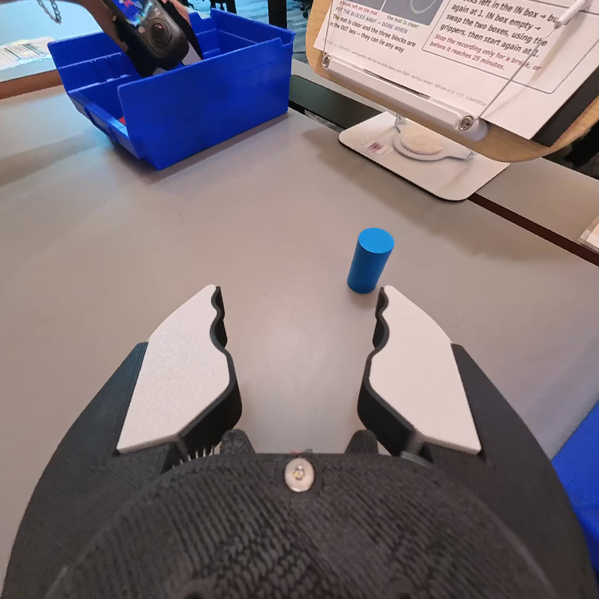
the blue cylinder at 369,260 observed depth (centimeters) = 21.3
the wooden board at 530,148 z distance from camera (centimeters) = 21.6
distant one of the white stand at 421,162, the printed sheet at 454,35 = white stand
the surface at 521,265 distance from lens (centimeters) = 27.4
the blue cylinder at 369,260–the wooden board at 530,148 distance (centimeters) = 17.0
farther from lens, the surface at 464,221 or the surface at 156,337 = surface at 464,221
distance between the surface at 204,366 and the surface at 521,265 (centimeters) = 34.0
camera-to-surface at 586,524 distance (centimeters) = 12.2
